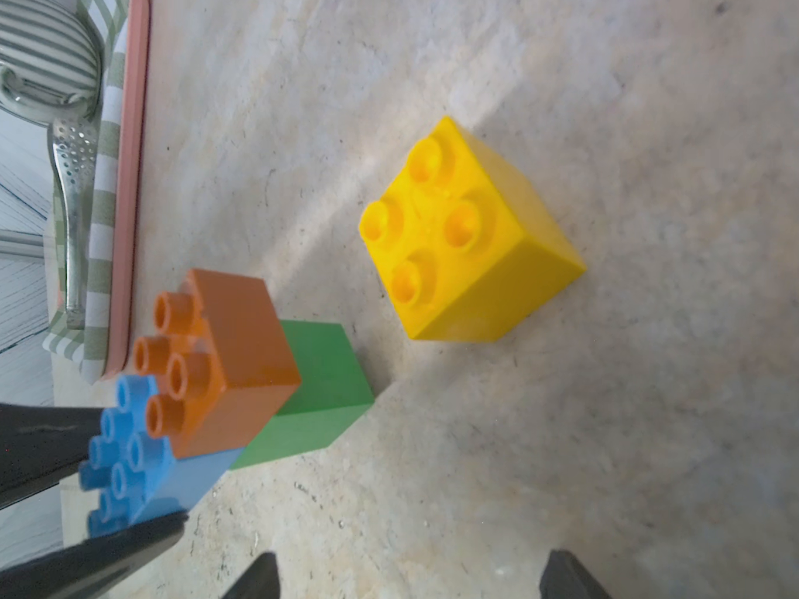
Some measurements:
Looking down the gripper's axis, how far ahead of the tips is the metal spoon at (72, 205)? Roughly 0.292 meters.
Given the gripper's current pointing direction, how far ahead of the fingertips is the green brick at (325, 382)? Around 0.041 meters forward.
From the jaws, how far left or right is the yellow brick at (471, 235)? Roughly 0.009 meters to the right.
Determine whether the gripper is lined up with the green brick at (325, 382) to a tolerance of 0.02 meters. no
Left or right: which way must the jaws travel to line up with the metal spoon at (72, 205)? From what I can see, left.
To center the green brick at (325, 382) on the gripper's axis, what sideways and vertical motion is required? Move 0.030 meters to the left and 0.020 meters up.
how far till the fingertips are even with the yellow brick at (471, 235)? 0.007 meters ahead.
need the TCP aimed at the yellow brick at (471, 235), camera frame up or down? In the picture, up.
